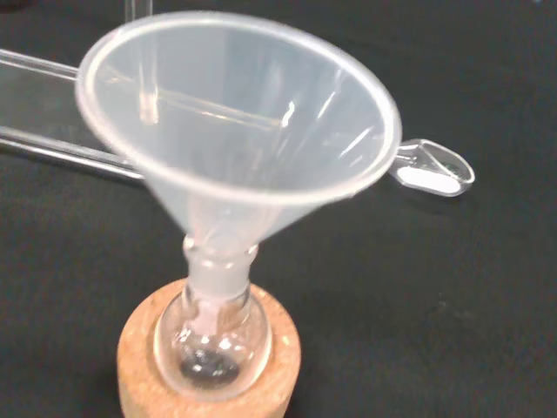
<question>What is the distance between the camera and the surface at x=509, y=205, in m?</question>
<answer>0.398 m</answer>
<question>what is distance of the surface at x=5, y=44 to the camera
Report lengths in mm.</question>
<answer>437 mm</answer>
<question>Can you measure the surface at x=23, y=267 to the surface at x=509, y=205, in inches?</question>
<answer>12.9 in</answer>
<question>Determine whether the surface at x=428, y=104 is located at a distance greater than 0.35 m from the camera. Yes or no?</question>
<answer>Yes</answer>
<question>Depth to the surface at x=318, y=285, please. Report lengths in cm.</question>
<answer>30.7 cm</answer>
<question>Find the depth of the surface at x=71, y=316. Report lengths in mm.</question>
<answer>265 mm</answer>
